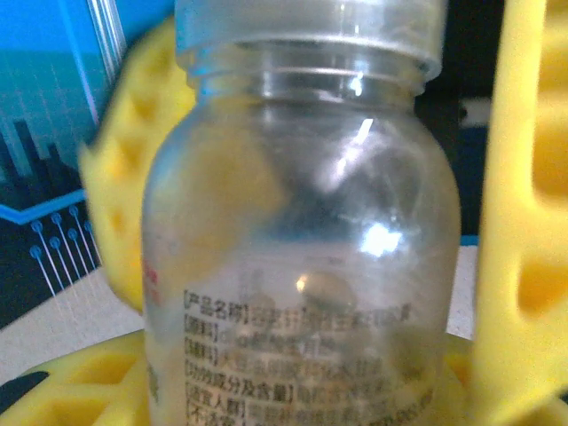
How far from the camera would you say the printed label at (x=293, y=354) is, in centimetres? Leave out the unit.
4.5
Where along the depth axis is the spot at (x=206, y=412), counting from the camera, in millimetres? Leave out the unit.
47
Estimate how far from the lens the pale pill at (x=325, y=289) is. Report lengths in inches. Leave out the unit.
1.7
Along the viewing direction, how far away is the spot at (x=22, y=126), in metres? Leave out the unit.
0.556
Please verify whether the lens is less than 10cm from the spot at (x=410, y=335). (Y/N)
Y
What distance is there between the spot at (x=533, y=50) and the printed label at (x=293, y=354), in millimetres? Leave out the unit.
48
